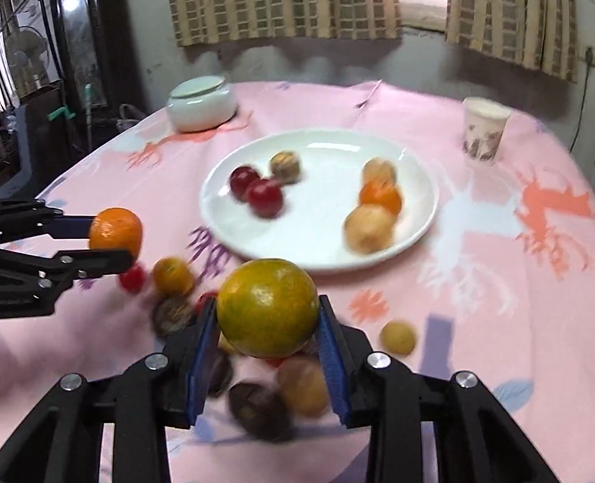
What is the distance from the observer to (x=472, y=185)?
0.33 m

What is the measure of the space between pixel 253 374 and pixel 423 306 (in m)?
0.14

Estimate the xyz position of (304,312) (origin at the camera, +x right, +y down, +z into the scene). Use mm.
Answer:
(3, 26, 107)

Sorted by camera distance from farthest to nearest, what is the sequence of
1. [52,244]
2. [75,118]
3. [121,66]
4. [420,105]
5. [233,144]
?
[75,118] > [121,66] > [420,105] > [233,144] > [52,244]

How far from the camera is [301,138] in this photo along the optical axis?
397 mm

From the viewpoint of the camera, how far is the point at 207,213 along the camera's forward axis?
0.28 m

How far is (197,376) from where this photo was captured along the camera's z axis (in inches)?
2.89

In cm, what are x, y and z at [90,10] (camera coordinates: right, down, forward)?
(-94.2, -108.7, 83.6)

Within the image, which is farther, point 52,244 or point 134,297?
point 52,244

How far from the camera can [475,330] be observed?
0.20 meters

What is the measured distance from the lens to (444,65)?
797mm

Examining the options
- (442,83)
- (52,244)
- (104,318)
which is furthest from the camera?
(442,83)

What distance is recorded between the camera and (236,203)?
1.076 ft

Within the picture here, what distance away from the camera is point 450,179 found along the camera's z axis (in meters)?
0.34

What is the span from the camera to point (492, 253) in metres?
0.25

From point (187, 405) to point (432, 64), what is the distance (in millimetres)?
1095

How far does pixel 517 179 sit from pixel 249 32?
1.05 meters

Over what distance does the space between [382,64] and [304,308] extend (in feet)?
3.45

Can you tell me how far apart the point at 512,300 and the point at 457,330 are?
64mm

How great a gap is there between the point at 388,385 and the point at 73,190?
51.9cm

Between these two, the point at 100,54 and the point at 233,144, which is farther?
the point at 100,54

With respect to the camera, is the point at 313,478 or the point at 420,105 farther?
the point at 420,105

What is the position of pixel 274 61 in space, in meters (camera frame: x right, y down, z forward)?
(-0.076, -0.700, 1.020)
